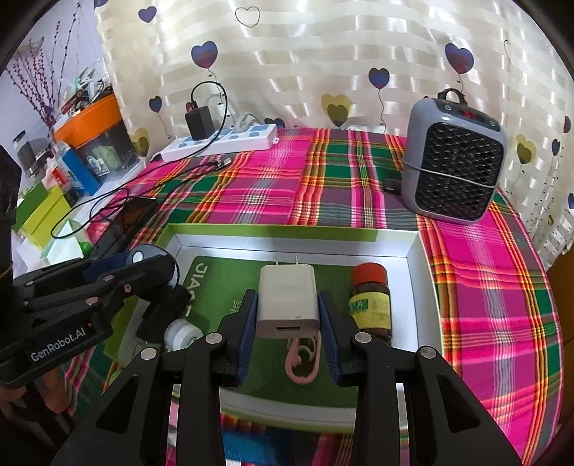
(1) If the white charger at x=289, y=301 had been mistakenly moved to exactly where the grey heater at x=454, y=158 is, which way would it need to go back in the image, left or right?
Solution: Left.
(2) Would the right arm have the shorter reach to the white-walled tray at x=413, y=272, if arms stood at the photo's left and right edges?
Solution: Yes.
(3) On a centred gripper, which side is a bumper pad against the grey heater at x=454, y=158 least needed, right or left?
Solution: Left.
